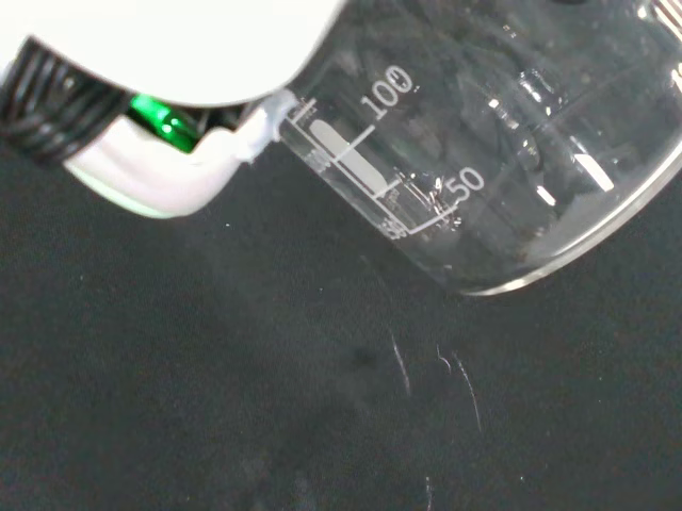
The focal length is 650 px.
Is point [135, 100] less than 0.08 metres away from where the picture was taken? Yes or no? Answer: No.
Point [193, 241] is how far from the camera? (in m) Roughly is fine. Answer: 0.23 metres.
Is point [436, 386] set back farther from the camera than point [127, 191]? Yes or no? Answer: Yes.
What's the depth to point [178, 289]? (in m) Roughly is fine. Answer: 0.23 metres.
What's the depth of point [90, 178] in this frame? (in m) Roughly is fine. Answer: 0.14 metres.
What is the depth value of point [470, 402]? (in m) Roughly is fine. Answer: 0.28 metres.
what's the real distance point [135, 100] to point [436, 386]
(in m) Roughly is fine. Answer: 0.18 metres.
